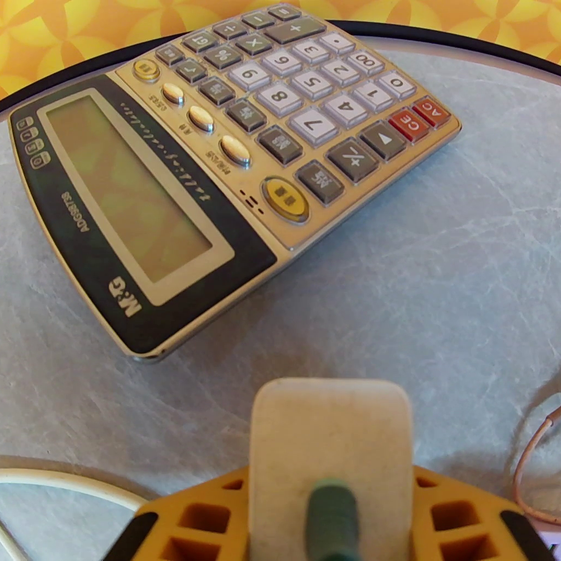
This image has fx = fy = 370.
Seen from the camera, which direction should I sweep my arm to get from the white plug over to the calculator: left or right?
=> left
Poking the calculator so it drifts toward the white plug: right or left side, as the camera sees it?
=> left
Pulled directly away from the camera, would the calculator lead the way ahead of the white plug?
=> yes
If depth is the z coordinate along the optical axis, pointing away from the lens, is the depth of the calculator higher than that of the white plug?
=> yes
